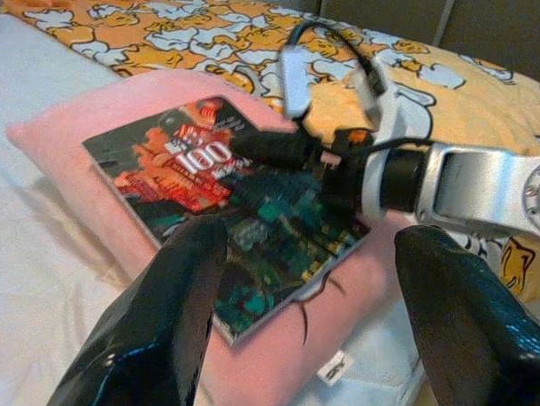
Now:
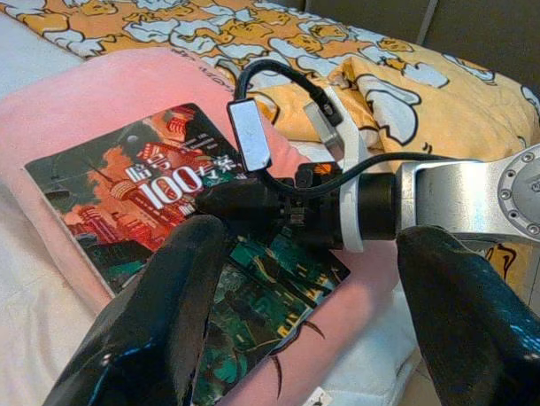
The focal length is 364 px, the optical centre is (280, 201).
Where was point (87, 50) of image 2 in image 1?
[112, 60]
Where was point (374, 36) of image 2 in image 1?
[389, 39]
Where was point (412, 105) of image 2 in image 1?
[426, 107]
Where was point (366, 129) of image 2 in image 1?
hidden
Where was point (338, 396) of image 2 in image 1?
[356, 387]
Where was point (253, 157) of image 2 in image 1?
moved
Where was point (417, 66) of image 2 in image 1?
[433, 68]
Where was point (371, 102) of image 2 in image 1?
hidden
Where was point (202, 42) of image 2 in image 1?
[220, 50]
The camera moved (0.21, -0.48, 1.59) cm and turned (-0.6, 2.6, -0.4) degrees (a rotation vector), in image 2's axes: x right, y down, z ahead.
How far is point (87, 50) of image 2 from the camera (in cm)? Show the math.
Match in image 1: (112, 60)
Lens distortion: small
With the camera's turn undone = (112, 60) rotated by (0.6, -2.6, 0.4) degrees = (92, 51)
Disparity in x = 92 - 87 = 5 px, too small to triangulate
Depth ~ 74.1 cm
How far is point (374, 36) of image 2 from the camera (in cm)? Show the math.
Match in image 1: (389, 39)
Lens distortion: small
With the camera's turn undone = (389, 39) rotated by (0.6, -2.6, 0.4) degrees = (373, 37)
Disparity in x = 373 - 374 = -1 px, too small to triangulate
Depth ~ 105.2 cm
